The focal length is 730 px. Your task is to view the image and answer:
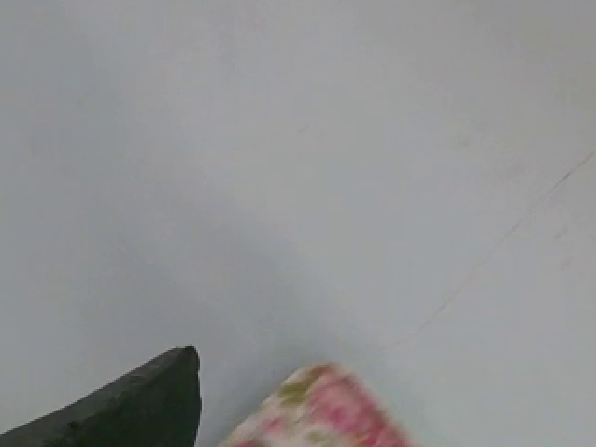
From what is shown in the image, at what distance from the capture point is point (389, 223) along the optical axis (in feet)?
1.22

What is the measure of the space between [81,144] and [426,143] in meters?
0.20

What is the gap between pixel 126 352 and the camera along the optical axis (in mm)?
424

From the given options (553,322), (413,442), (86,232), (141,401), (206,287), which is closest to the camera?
(141,401)

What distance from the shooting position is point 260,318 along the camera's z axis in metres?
0.40

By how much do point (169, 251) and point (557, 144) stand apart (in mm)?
215

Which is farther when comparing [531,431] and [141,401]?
[531,431]

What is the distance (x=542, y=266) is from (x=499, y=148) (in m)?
0.06

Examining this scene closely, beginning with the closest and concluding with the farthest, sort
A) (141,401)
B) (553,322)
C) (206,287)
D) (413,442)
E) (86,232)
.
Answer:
1. (141,401)
2. (553,322)
3. (413,442)
4. (206,287)
5. (86,232)

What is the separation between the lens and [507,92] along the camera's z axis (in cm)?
35.4

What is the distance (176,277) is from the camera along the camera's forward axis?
41.5 centimetres

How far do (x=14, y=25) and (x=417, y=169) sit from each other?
25.4 centimetres

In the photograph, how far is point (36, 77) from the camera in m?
0.45

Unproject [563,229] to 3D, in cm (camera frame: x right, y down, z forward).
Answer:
(12.8, 0.2, 34.0)

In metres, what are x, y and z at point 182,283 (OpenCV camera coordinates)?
(-0.062, 0.033, 0.413)

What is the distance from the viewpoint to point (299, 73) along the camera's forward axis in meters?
0.39

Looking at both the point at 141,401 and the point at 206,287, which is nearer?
the point at 141,401

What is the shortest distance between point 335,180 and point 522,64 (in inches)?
4.36

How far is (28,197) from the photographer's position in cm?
45.1

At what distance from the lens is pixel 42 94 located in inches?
17.76

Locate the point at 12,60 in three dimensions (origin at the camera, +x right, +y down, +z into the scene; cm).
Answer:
(-16.1, -9.2, 45.9)

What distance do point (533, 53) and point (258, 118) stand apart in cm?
14.7

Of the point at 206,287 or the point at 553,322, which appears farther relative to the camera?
the point at 206,287
